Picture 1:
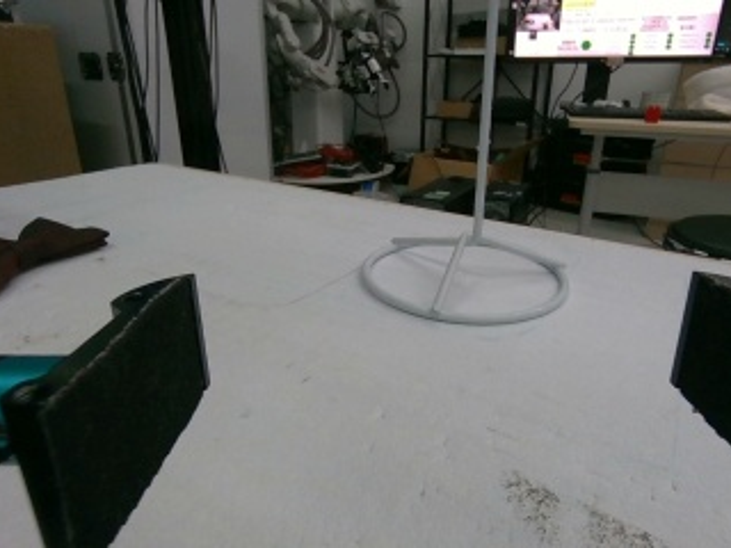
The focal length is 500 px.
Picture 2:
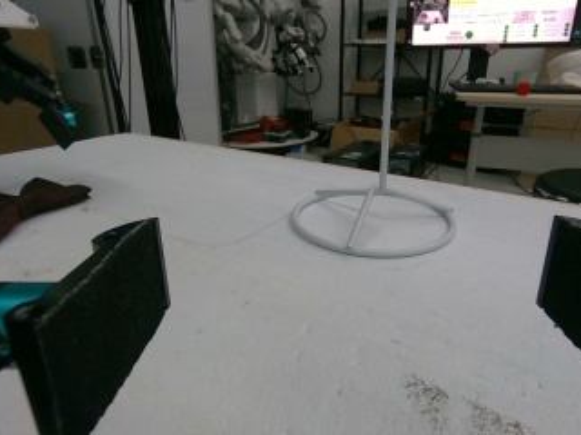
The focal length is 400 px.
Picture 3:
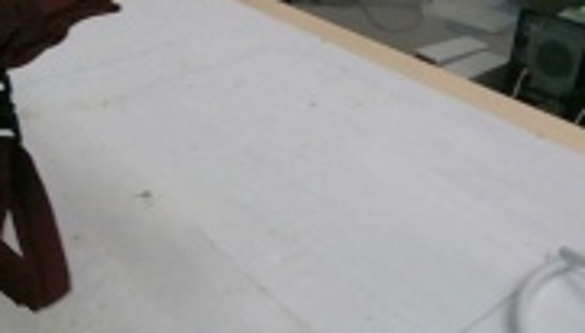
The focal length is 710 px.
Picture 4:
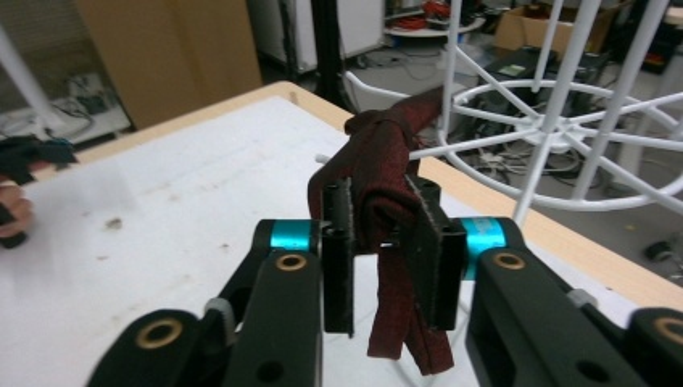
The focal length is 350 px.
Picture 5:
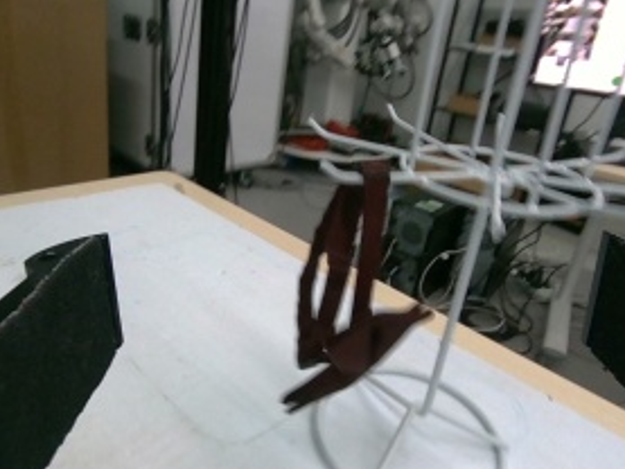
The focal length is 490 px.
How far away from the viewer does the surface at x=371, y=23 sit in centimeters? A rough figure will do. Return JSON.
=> {"estimate_cm": 338}
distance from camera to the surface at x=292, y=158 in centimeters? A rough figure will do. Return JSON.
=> {"estimate_cm": 340}
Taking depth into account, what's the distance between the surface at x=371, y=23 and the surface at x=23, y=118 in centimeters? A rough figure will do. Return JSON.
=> {"estimate_cm": 237}
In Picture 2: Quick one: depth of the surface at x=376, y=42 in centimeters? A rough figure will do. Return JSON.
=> {"estimate_cm": 304}
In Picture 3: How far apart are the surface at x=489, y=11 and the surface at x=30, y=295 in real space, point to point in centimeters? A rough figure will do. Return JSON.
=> {"estimate_cm": 276}
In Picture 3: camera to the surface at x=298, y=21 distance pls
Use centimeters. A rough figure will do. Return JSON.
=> {"estimate_cm": 69}
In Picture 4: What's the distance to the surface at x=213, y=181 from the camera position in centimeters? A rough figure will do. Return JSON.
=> {"estimate_cm": 49}
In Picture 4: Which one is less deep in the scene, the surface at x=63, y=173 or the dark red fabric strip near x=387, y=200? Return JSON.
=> {"estimate": "dark red fabric strip near x=387, y=200"}
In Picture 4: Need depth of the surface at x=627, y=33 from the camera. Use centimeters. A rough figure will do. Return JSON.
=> {"estimate_cm": 231}
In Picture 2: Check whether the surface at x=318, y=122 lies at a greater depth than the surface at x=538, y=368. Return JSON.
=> {"estimate": true}
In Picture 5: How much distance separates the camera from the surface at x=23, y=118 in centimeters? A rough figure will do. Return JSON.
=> {"estimate_cm": 188}
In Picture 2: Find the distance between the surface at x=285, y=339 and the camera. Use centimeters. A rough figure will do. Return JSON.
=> {"estimate_cm": 20}
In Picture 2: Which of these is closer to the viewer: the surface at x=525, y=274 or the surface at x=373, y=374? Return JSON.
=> {"estimate": "surface at x=373, y=374"}
